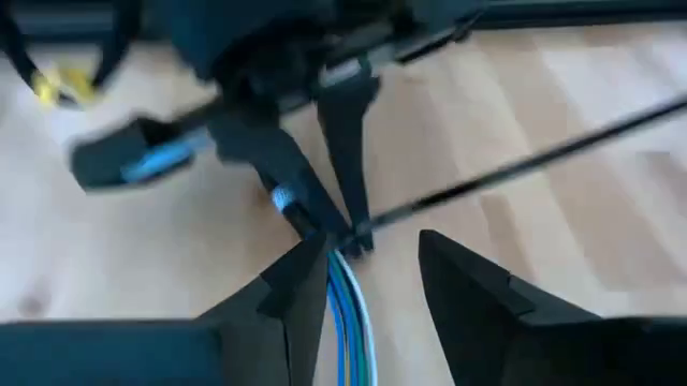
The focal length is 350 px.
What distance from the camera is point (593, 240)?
18.1 centimetres

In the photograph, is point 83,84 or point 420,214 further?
point 420,214

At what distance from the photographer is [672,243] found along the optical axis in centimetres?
17.7

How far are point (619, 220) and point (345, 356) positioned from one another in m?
0.16

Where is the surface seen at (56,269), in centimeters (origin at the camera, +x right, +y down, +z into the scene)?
(-15.1, 4.0, 18.2)

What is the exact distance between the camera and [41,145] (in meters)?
0.23

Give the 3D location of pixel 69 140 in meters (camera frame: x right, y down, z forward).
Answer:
(-0.188, -0.036, 0.237)

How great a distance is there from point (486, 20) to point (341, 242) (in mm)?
246

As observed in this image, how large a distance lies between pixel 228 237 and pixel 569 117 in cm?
23.5

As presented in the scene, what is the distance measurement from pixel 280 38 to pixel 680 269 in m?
0.22

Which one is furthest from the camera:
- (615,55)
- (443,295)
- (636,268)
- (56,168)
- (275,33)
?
(615,55)

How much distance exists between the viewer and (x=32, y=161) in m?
0.23

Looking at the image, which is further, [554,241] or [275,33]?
[554,241]

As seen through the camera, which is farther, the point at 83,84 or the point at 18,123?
the point at 18,123

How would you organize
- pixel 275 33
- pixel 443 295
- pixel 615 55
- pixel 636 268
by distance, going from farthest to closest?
pixel 615 55 → pixel 636 268 → pixel 275 33 → pixel 443 295

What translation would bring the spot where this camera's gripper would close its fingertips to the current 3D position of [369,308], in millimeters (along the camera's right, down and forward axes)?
(3, 36, 56)

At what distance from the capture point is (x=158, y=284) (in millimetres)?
176

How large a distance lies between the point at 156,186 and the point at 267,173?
0.10 meters

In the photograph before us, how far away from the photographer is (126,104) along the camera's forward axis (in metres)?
0.26

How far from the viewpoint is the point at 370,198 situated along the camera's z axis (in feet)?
0.67

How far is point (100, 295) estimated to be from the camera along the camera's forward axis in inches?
6.81

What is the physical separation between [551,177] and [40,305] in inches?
11.22

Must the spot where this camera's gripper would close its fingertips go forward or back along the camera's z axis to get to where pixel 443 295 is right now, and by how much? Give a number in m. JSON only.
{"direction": "back", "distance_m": 0.022}

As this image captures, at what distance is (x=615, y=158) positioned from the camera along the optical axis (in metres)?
0.21

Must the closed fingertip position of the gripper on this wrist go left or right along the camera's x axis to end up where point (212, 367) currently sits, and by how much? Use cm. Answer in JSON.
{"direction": "left", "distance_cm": 2.4}

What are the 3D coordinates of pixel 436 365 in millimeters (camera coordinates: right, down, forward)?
(41, 74, 150)

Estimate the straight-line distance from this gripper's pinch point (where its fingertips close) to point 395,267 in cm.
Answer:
7.3
